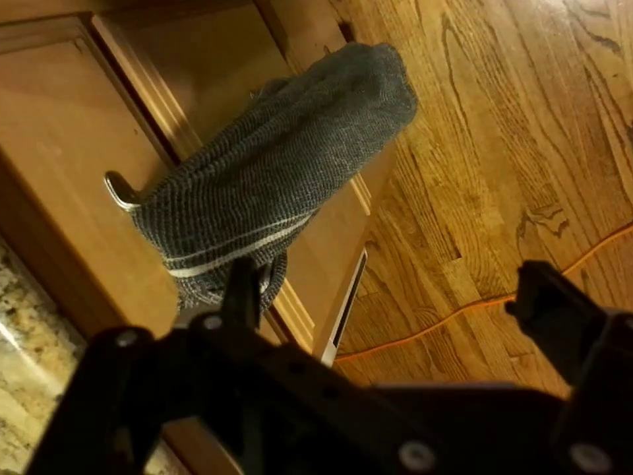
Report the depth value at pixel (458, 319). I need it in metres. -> 1.241 m
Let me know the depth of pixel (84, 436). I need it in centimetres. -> 7.9 cm
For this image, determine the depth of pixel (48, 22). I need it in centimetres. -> 30.0 cm
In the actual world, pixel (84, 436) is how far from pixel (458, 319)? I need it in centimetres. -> 124.1 cm
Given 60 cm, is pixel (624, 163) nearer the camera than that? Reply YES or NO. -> NO
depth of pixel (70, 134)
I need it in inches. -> 10.8 in
